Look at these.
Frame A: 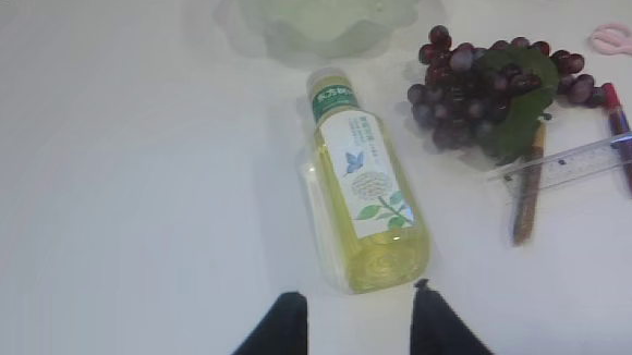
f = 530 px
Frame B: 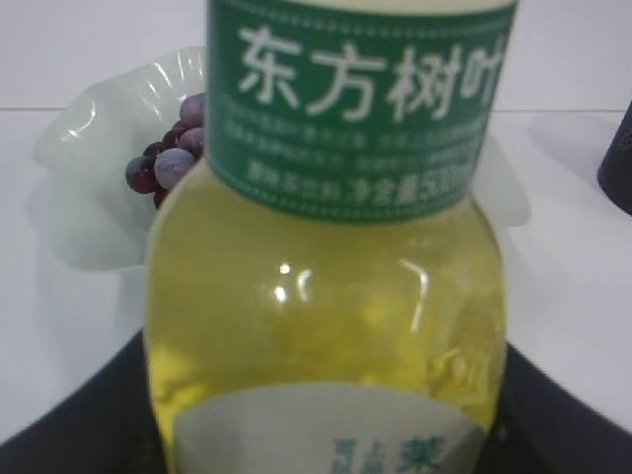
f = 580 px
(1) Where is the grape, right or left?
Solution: left
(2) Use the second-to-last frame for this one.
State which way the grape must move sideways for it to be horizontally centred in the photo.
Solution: left
